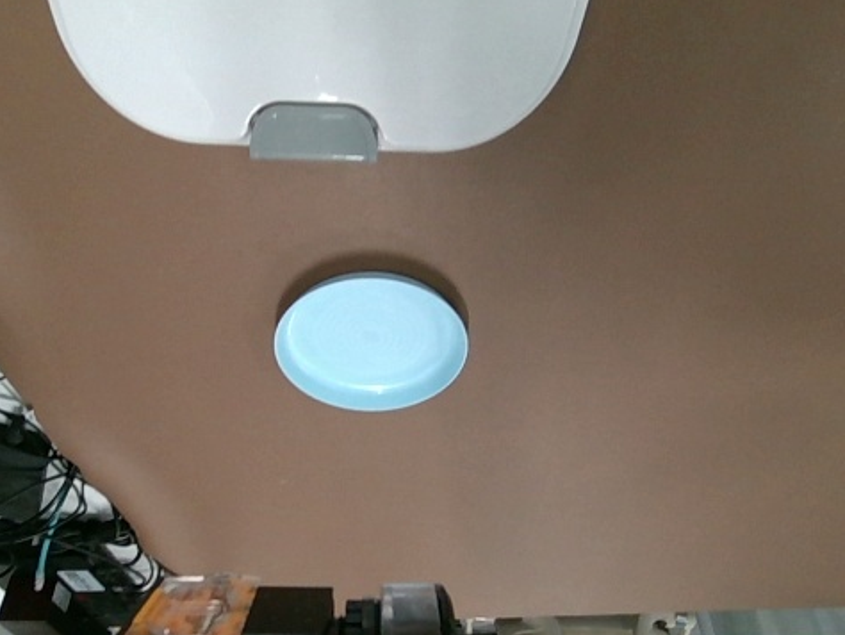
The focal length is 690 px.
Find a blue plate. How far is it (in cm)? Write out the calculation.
Position in the image: (371, 341)
Endpoints: (275, 342), (467, 342)
Size in pixels = 467 − 275 = 192 px
Physical size ≈ 18.6 cm
Distance from the camera = focal length × physical size / size in pixels = 690 × 18.6 / 192 = 66.8 cm
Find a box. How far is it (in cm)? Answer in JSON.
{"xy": [316, 50], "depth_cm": 31.9}
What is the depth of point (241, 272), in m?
0.621
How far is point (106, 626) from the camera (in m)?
1.234
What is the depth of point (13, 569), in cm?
103.2
